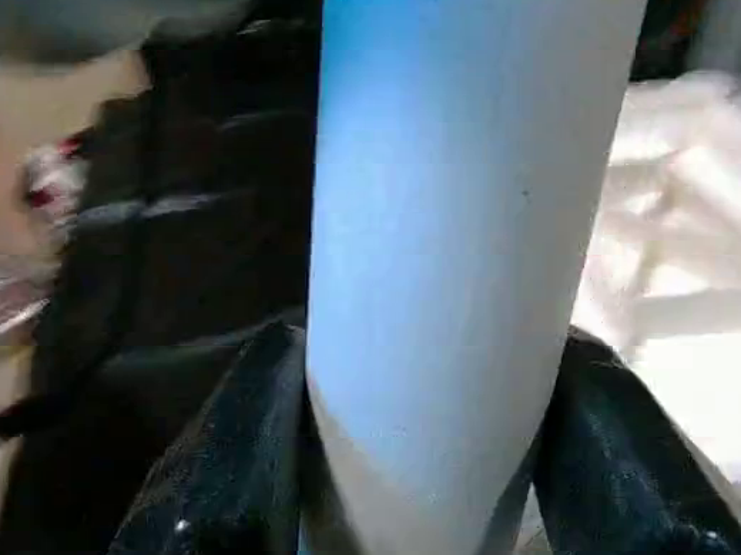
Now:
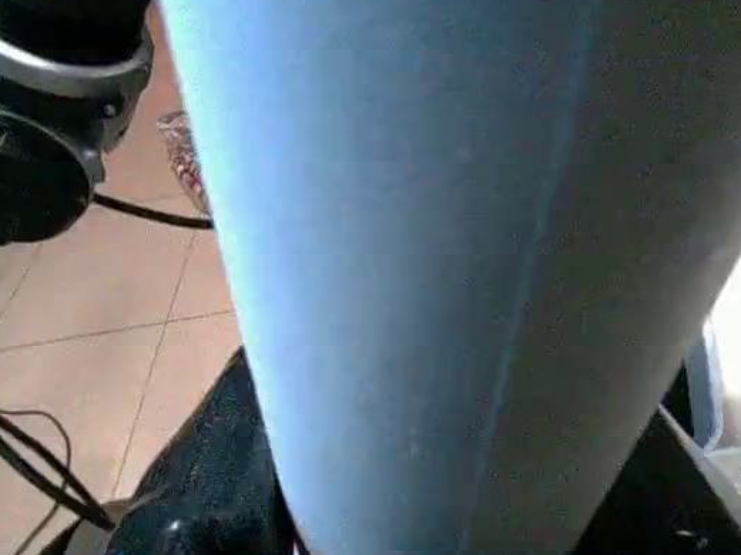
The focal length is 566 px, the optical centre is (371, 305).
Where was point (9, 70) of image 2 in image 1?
out of view
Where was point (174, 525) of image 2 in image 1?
on the gripper
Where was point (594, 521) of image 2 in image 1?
on the gripper
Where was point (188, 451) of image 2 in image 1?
on the gripper
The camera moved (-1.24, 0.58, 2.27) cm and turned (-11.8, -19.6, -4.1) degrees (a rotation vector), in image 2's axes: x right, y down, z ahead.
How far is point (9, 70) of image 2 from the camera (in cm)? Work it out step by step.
Match in image 1: out of view, so can't triangulate
Depth by eye ≈ 21.0 cm
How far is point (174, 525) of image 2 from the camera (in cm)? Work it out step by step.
Match in image 1: it moves with the camera, so can't triangulate
Depth by eye ≈ 6.2 cm
